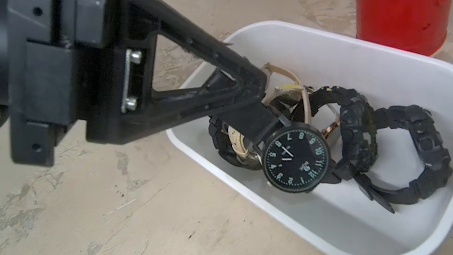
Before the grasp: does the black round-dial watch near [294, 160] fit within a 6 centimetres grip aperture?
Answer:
Yes
